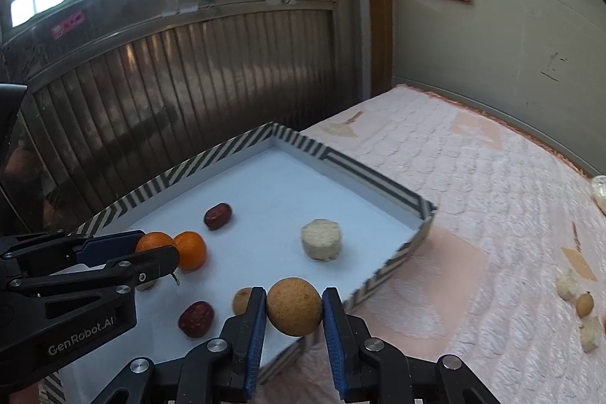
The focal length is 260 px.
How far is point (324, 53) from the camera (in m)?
0.49
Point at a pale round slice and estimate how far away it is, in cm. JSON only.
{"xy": [321, 236], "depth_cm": 19.0}
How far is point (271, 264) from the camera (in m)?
0.20
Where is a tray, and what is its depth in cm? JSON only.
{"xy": [279, 179], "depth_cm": 27.6}
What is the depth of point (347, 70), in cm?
57.4
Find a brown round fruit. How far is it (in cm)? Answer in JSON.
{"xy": [292, 300], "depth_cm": 10.7}
